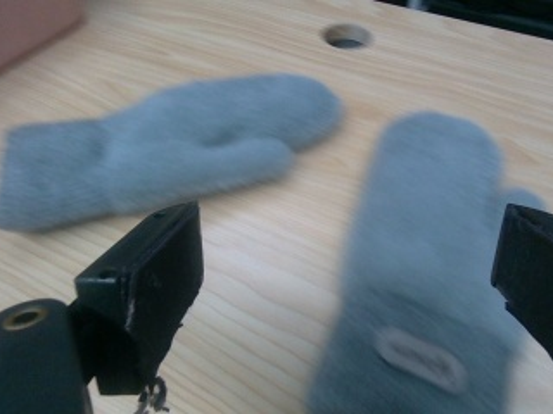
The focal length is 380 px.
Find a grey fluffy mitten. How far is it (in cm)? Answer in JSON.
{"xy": [208, 138], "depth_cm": 24.2}
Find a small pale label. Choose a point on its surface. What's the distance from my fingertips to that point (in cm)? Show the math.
Where the fingertips would meet: at (340, 228), depth ≈ 11.2 cm
Small pale label: at (413, 356), depth ≈ 15.9 cm
Ahead = object depth - fingertip depth = 15.9 - 11.2 = 4.7 cm
Right of the fingertips ≈ 3.5 cm
Down from the fingertips ≈ 5.7 cm
Distance = sqrt(ahead^2 + right^2 + down^2) = sqrt(4.7^2 + 3.5^2 + 5.7^2) = 8.2 cm
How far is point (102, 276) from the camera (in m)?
0.06
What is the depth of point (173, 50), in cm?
35.6
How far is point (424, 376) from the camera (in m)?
0.15
